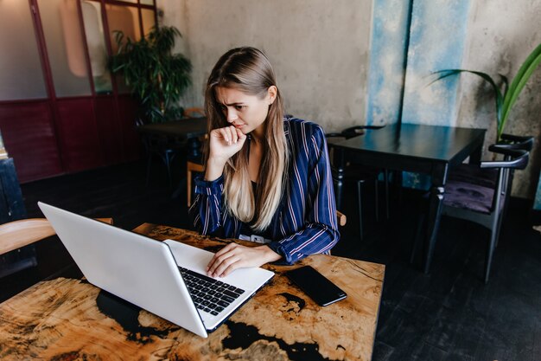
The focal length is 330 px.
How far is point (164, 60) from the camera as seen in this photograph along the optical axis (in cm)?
489

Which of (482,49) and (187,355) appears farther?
(482,49)

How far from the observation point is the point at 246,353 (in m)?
0.63

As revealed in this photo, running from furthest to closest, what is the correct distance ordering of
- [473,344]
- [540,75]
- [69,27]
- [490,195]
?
[69,27] → [540,75] → [490,195] → [473,344]

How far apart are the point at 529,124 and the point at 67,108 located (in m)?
5.29

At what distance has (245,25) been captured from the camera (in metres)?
4.38

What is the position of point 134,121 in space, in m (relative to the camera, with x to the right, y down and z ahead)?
(-2.15, -0.93, 5.28)

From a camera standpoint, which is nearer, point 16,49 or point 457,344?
point 457,344

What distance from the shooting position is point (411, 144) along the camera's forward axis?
7.77ft

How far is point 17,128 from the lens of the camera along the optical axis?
4109 millimetres

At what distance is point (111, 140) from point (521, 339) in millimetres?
5172

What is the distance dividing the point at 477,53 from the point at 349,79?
3.92 ft

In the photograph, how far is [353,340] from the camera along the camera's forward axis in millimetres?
659

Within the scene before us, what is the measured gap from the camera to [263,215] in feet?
4.06

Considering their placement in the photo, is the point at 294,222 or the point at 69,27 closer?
the point at 294,222

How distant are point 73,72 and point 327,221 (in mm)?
4684

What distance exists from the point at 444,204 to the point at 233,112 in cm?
161

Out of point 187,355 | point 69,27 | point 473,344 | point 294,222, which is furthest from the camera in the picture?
point 69,27

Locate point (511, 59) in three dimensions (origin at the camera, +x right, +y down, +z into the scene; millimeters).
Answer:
(2108, -1060, 2932)

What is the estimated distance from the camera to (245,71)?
1.10 meters

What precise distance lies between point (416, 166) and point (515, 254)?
1.14m

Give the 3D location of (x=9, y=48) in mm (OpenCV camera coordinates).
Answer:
(-3026, -1521, 3875)

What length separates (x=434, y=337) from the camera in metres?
1.67
